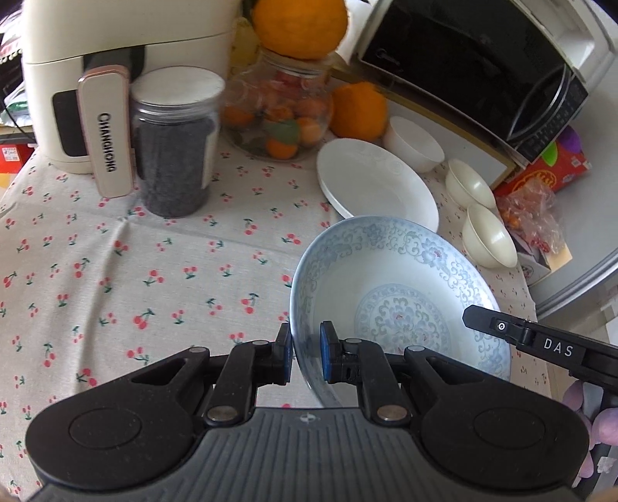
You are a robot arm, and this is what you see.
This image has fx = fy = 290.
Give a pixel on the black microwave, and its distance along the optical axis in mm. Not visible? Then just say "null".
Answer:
(475, 65), 316 mm
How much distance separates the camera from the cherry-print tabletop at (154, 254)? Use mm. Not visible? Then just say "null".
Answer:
216 mm
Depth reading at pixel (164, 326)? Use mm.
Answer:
191 mm
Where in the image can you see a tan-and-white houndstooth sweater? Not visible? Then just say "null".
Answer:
null
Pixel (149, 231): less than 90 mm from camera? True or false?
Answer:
false
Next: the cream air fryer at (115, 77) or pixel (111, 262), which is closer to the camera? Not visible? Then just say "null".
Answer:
the cream air fryer at (115, 77)
